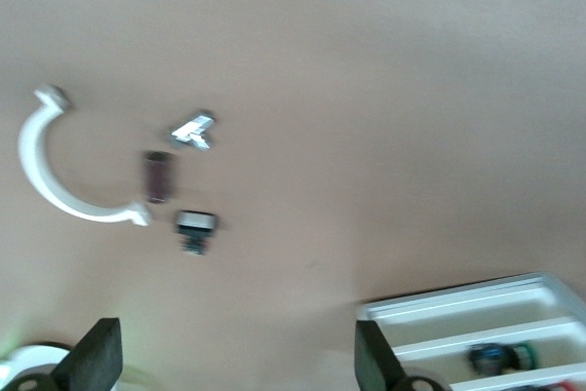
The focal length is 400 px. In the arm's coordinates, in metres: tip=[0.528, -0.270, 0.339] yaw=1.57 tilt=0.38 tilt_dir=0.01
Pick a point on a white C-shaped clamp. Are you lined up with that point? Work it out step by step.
White C-shaped clamp: at (35, 159)
Where the gripper would land: (251, 114)
Error right in the picture: about -0.270 m
Error up in the picture: about -0.049 m
Picture right, in the arm's axes = (cos(yaw), sin(yaw)) = (cos(1.57), sin(1.57)) = (0.001, 1.000)
Picture up, in the arm's axes = (-sin(yaw), cos(yaw)) = (-1.000, 0.001)
Move = error right * picture right + error up * picture up = -0.270 * (0.001, 1.000) + (-0.049) * (-1.000, 0.001) = (0.049, -0.270) m
Target = tip + move = (0.528, -0.270) + (0.049, -0.270) = (0.577, -0.540) m
Length of the move = sqrt(0.049^2 + (-0.270)^2) = 0.274 m
Lined up (within 0.02 m)? 0.274 >= 0.02, so no
